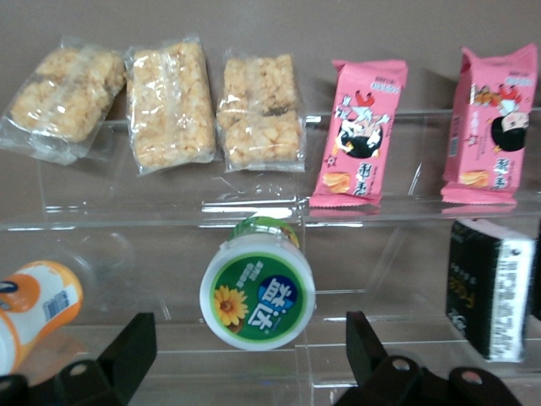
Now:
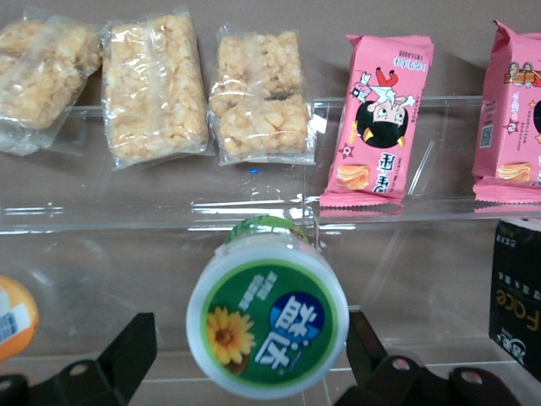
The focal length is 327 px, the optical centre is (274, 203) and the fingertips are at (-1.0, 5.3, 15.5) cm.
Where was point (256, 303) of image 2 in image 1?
[248, 283]
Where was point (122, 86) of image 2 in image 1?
[143, 104]
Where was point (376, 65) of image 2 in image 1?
[356, 89]
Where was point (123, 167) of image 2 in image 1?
[146, 173]
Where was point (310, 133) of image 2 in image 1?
[301, 145]
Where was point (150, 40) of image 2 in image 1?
[166, 64]
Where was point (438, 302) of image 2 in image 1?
[413, 286]
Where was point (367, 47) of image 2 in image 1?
[348, 74]
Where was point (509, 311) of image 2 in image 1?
[456, 294]
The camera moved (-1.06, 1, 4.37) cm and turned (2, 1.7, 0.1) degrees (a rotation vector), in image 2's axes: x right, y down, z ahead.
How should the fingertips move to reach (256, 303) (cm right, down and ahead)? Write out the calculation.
In image 1: (248, 283)
Lens distortion: small
With the camera's turn undone = (248, 283) rotated by (-2, -1.7, -0.1) degrees = (238, 296)
Parallax in x = 238 − 256 = -18 px
Pixels from centre = 238 − 274 = -36 px
Depth = (focal length × move right − pixels from centre × move ahead) ÷ parallax = (327 × (-1.06) − (-36) × 4.37) ÷ (-18) = (-346.62 − (-157.32)) ÷ (-18) = -189.3 ÷ (-18) = 10.5 cm
Right of the camera = (x − centre x) × depth ÷ focal length = (256 − 274) × 10.5 ÷ 327 = -0.6 cm
Down from the camera = (y − centre y) × depth ÷ focal length = (303 − 203) × 10.5 ÷ 327 = 3.2 cm
From the fingertips = (right, down, depth) − fingertips = (-0.6, 3.2, 10.5) − (-1.0, 5.3, 15.5) = (0.4, -2.1, -5.0) cm
Between the fingers? no
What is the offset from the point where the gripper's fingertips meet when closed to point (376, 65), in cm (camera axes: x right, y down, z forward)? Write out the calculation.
In image 1: (356, 89)
Lens distortion: small
With the camera's turn undone = (356, 89) rotated by (-2, -1.7, -0.1) degrees = (345, 102)
Parallax in y = 102 − 65 = 37 px
Pixels from centre = 102 − 203 = -101 px
Depth = (focal length × move down − pixels from centre × move ahead) ÷ parallax = (327 × 1 − (-101) × 4.37) ÷ 37 = (327 − (-441.37)) ÷ 37 = 768.37 ÷ 37 = 20.8 cm
Right of the camera ≈ 6.6 cm
Down from the camera ≈ -8.9 cm
From the fingertips = (right, down, depth) − fingertips = (6.6, -8.9, 20.8) − (-1.0, 5.3, 15.5) = (7.6, -14.2, 5.3) cm
Between the fingers? no
